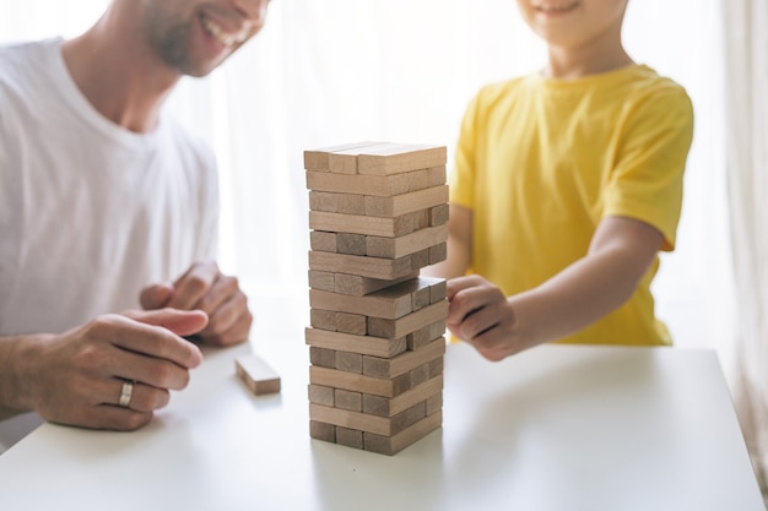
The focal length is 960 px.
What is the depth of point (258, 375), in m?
1.147
